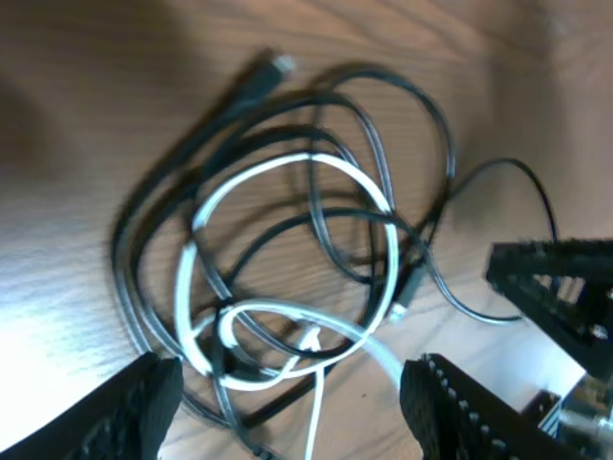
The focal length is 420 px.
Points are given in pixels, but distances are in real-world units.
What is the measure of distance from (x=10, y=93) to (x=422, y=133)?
0.706 feet

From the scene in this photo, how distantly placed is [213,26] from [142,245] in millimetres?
87

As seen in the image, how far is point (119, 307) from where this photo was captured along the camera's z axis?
0.151m

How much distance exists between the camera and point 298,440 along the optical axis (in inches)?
9.20

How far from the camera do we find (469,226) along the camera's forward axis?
1.074 feet

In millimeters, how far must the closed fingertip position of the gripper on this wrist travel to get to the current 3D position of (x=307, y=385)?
142

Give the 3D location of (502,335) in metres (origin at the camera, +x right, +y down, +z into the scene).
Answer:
(0.195, 0.105, 0.418)

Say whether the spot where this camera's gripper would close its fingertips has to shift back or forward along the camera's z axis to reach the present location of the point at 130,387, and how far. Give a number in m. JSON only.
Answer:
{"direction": "back", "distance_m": 0.019}

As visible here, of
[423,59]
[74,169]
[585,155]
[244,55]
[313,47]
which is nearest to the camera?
[74,169]

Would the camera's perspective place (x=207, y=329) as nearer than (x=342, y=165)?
Yes

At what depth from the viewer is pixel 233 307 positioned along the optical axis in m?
0.180

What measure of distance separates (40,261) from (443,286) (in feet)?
0.854

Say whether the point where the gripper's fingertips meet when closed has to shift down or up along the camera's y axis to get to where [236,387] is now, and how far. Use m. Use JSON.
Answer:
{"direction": "down", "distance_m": 0.039}

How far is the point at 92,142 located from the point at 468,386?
130 mm

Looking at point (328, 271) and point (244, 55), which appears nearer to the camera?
point (244, 55)

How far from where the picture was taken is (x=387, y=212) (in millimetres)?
236

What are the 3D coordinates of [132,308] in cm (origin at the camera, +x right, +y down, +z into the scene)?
(-6.6, 3.0, 15.4)

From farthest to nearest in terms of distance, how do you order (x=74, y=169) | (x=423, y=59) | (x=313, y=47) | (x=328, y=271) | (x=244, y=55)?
(x=423, y=59) > (x=328, y=271) > (x=313, y=47) > (x=244, y=55) > (x=74, y=169)

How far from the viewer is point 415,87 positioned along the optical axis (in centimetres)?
24.6

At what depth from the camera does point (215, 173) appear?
165mm

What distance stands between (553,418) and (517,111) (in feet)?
1.357

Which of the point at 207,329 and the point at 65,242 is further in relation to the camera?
the point at 207,329

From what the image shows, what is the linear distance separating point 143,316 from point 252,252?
0.174ft

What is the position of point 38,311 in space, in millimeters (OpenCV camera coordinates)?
(-88, 27, 132)

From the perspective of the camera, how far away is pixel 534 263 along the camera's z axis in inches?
9.11

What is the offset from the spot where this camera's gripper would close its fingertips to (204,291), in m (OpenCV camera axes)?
(-0.039, -0.008, 0.079)

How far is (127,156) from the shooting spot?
14.3 centimetres
